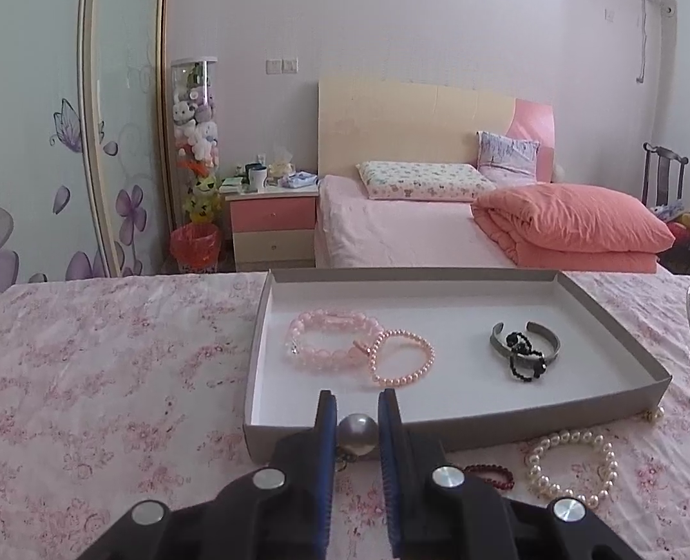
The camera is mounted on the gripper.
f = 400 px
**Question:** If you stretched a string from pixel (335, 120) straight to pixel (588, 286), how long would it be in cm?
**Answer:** 185.3 centimetres

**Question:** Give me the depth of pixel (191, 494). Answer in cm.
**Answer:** 19.3 centimetres

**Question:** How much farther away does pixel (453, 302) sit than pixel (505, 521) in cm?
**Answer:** 33.8 centimetres

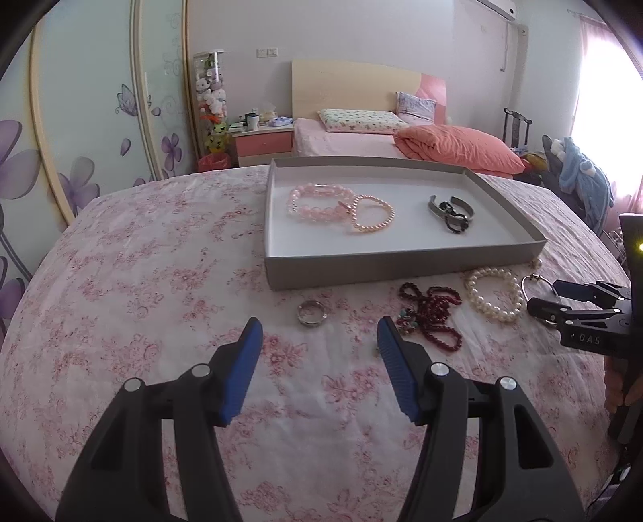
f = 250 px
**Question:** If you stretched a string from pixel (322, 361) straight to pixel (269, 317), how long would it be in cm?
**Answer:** 5.1 centimetres

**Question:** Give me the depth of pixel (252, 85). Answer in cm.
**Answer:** 162.4 centimetres

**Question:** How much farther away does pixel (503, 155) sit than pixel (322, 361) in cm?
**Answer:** 86.2 centimetres

